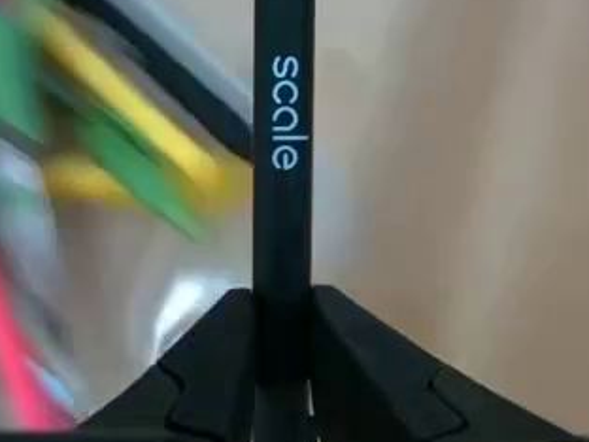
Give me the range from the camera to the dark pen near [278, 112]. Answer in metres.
roughly 0.098 metres
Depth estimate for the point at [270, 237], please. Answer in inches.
roughly 3.9 inches
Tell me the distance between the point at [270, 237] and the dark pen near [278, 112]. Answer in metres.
roughly 0.020 metres
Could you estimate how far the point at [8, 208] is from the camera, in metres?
roughly 0.170 metres
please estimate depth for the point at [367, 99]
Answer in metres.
roughly 0.190 metres
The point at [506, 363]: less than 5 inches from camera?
nope
